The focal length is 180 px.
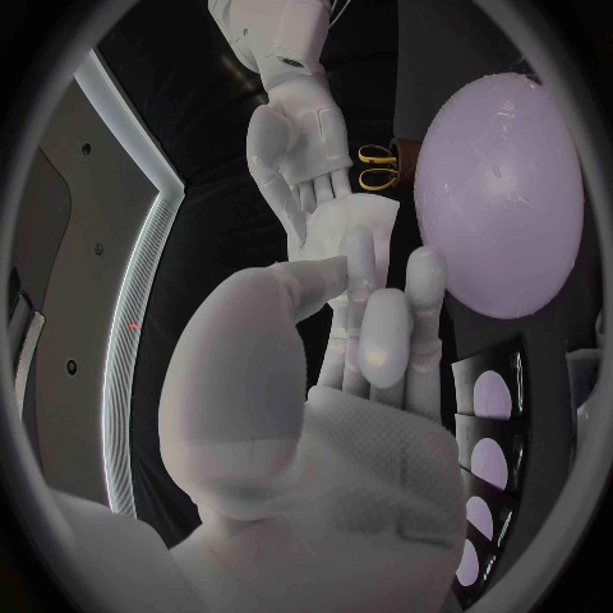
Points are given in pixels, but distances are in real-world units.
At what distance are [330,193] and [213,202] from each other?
1.299 metres

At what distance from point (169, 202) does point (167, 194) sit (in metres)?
0.059

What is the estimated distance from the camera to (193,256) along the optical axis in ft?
3.195

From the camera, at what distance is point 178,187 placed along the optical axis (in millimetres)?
1222

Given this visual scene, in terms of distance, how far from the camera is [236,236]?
0.904 metres

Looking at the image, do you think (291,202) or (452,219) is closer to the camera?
(452,219)

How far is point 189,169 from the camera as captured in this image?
1.157 m

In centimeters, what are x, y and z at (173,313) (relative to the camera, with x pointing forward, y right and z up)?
(87.7, -83.7, -3.0)

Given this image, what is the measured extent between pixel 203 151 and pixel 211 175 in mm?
192

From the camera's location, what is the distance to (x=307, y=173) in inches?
6.17

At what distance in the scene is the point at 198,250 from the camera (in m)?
0.972

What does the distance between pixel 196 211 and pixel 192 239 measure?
261 mm

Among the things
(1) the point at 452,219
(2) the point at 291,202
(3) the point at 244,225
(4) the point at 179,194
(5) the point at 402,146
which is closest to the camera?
(1) the point at 452,219

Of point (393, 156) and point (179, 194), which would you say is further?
point (179, 194)

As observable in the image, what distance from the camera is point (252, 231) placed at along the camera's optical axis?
2.896ft

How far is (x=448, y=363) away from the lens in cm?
27.6

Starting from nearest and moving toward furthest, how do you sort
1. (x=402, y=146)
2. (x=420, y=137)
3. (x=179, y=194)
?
(x=402, y=146) < (x=420, y=137) < (x=179, y=194)

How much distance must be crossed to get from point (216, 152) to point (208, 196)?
0.291 metres

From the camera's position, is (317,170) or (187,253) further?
(187,253)

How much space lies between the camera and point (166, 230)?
115.9 cm

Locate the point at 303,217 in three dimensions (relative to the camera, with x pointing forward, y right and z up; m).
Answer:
(0.146, -0.005, 0.064)

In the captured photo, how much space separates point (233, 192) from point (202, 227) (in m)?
0.296

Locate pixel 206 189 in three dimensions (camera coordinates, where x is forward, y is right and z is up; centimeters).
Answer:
(119.6, -87.2, 80.5)
